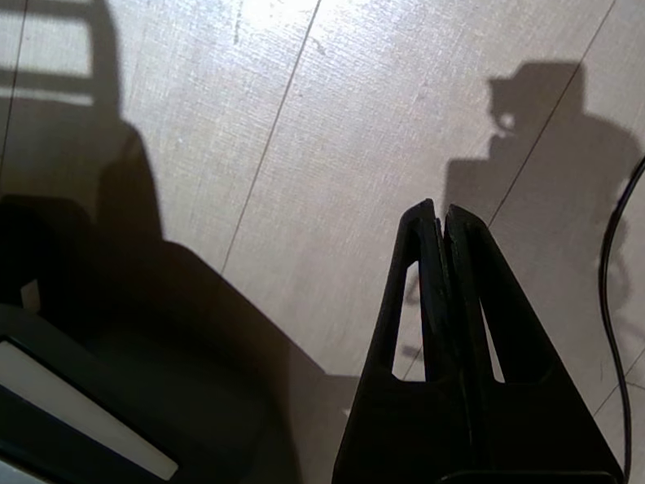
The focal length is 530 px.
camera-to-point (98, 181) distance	47.7 centimetres
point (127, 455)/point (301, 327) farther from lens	point (301, 327)
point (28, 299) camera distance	45.7 centimetres
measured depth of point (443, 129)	41.5 centimetres
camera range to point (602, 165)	40.7 centimetres
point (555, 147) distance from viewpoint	40.7 centimetres
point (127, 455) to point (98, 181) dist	25.6 centimetres
